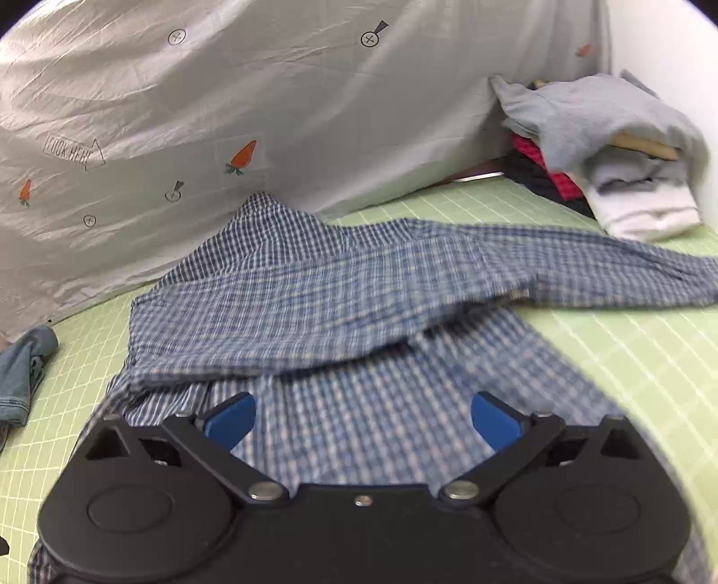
Out of the surface at (124,305) and the surface at (550,549), closest to the camera is the surface at (550,549).
The surface at (117,340) appears at a camera distance of 15.7in.
The distance separating the surface at (124,305) and the surface at (214,244) is roughly 8.6in.
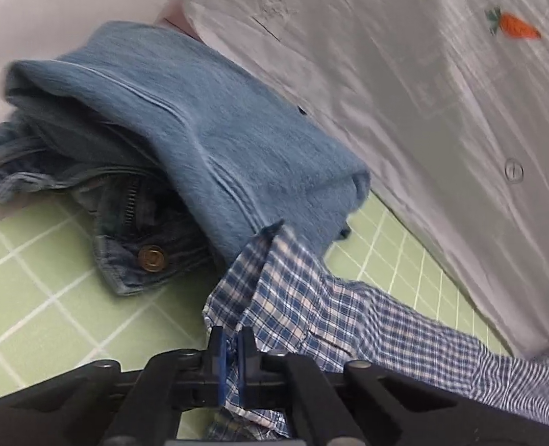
Out of the surface at (315,127) and the surface at (46,184), closest to the camera is the surface at (46,184).
The surface at (409,134) appears at a camera distance of 18.4in.
The distance separating the surface at (46,184) and the surface at (377,239) is roughly 13.4in.
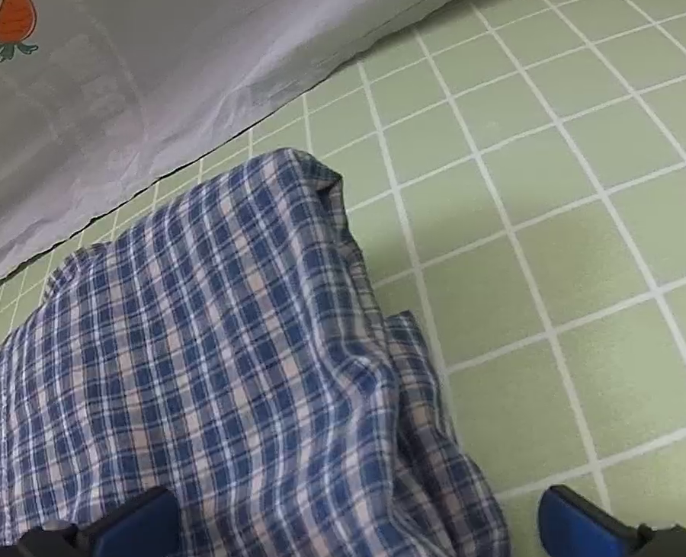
Out of the surface at (653,516) and the surface at (135,25), closest to the camera is the surface at (653,516).
The surface at (395,78) appears at a camera distance of 11.6in.
The distance separating the surface at (135,25) and the surface at (395,78) is roughly 6.8in.
